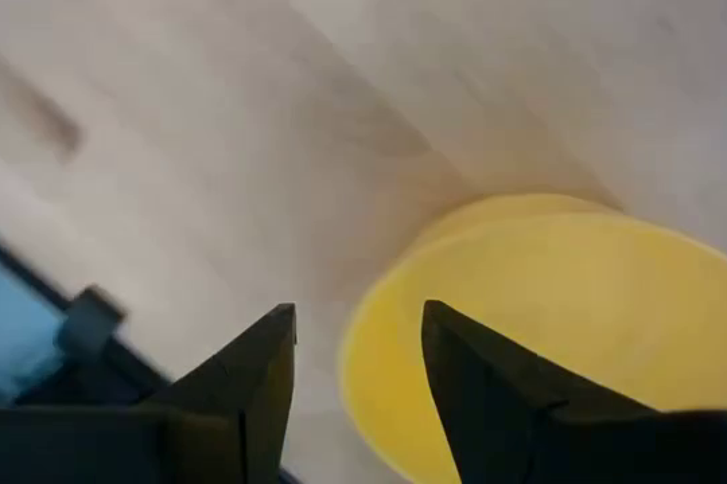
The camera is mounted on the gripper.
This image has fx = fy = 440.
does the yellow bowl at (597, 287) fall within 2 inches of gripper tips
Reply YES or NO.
NO

